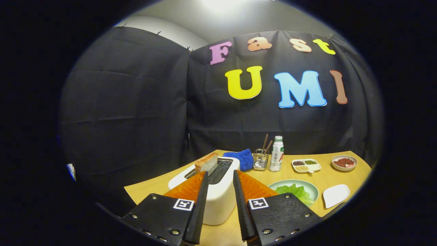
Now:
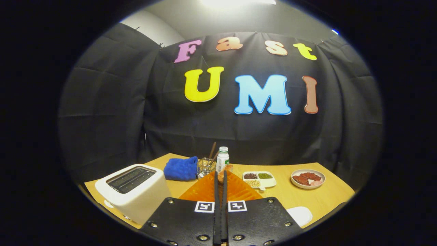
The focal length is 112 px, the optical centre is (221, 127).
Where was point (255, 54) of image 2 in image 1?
[285, 52]
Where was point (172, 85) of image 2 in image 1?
[214, 85]
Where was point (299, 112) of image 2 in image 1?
[333, 103]
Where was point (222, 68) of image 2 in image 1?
[260, 67]
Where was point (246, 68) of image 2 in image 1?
[281, 66]
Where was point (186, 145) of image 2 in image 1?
[235, 140]
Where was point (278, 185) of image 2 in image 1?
[322, 169]
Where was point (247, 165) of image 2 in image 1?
[292, 155]
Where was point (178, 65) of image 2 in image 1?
[214, 66]
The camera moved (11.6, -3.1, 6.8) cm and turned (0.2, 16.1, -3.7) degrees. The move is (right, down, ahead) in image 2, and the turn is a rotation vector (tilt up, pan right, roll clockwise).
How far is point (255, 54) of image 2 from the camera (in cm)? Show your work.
In image 1: (285, 52)
Lens distortion: too large to triangulate
Depth by eye ≈ 62.7 cm
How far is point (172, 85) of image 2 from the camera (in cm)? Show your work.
In image 1: (214, 85)
Lens distortion: too large to triangulate
Depth by eye ≈ 79.6 cm
